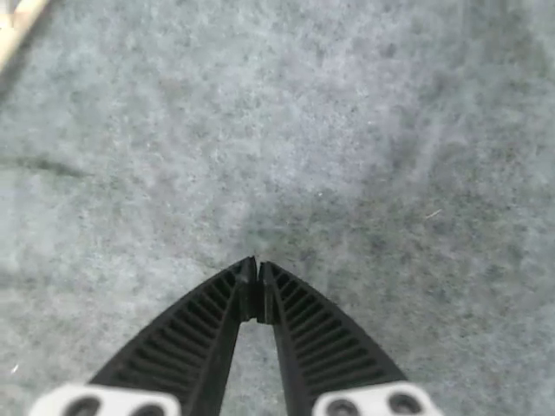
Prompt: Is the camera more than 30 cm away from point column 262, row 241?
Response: No.

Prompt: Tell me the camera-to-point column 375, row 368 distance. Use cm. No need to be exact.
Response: 8 cm.

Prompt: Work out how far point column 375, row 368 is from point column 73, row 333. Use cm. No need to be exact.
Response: 10 cm.

